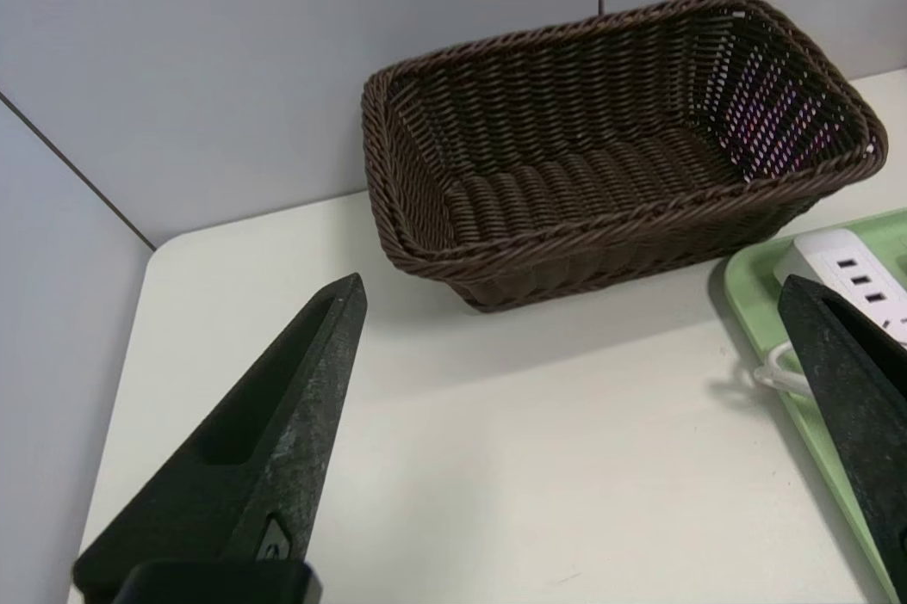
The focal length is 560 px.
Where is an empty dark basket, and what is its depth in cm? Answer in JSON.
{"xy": [614, 155], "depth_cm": 45.7}
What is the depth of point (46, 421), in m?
0.336
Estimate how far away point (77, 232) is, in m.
0.397
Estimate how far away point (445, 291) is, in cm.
40.7
